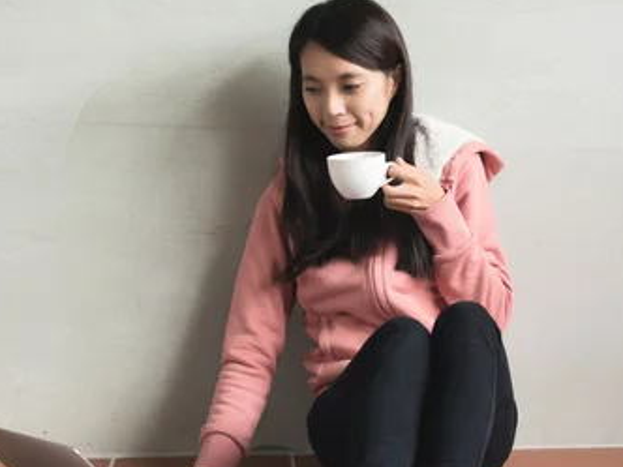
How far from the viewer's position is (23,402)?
2374 mm

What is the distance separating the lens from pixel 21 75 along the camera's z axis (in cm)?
230

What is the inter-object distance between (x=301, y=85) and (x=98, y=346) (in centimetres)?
62

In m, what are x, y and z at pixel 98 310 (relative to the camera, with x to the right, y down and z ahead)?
(-0.39, 0.14, 2.37)

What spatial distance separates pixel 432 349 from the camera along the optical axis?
1.86 metres

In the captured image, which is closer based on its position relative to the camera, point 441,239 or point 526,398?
point 441,239

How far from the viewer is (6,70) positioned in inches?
90.6

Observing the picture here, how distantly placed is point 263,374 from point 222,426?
15cm

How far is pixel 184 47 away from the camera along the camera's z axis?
7.60 ft

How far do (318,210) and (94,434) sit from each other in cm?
61

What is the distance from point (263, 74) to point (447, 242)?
0.51m

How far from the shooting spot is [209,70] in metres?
2.33

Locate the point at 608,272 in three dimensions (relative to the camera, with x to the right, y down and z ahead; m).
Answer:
(0.54, 0.07, 2.42)

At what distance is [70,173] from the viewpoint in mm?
2334

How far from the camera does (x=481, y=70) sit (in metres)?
2.34

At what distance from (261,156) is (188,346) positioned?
1.23ft

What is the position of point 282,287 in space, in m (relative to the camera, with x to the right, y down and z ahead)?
(-0.05, 0.10, 2.27)

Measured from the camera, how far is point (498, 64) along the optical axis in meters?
2.35

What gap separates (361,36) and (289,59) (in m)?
0.16
